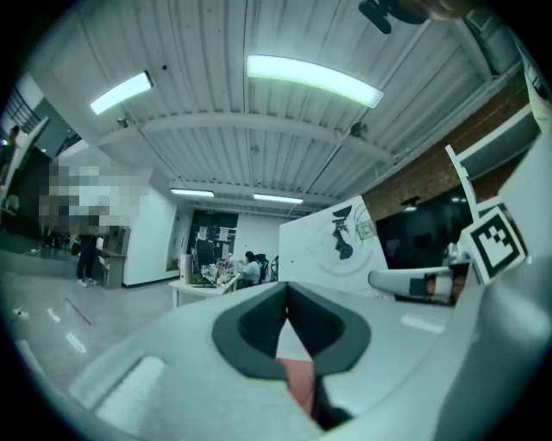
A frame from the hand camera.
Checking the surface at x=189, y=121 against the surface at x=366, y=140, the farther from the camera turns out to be the surface at x=366, y=140.
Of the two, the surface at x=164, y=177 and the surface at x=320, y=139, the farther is the surface at x=164, y=177.
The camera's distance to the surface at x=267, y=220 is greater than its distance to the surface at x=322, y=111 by 10.1 feet.
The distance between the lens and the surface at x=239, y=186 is 10.5 feet.
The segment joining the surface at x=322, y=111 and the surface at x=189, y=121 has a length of 5.7 feet.
